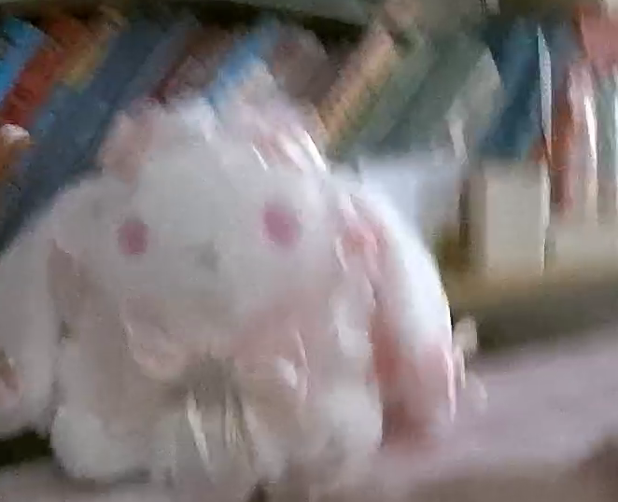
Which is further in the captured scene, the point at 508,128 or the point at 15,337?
the point at 508,128

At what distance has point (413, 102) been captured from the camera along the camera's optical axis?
486 mm

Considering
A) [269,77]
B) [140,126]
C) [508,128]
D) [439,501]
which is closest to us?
[439,501]

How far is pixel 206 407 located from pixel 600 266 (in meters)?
0.34

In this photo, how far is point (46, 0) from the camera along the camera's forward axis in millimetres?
374

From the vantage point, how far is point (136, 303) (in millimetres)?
294

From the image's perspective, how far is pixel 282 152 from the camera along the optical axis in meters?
0.31

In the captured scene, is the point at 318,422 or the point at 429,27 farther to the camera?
the point at 429,27

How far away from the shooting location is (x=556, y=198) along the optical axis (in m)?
0.52

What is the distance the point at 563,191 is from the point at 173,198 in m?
0.34

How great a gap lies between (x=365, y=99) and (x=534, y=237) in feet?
0.50

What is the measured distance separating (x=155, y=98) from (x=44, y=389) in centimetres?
19.4

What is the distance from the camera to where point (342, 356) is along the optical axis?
12.11 inches

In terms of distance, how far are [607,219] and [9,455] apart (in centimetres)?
44.8

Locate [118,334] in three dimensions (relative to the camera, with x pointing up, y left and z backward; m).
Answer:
(-0.035, 0.084, -0.298)

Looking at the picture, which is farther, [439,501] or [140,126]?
[140,126]

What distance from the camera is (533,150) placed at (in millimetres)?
509

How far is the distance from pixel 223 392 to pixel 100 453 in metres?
0.07

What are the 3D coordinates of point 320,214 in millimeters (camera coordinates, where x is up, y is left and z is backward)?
(16, -5, -305)

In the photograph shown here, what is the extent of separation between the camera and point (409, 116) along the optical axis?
486 mm

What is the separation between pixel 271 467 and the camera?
0.30 m

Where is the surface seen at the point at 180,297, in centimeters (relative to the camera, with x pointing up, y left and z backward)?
(-1.9, 5.4, -29.2)

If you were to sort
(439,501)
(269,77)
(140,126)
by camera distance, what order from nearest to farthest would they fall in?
(439,501) → (140,126) → (269,77)
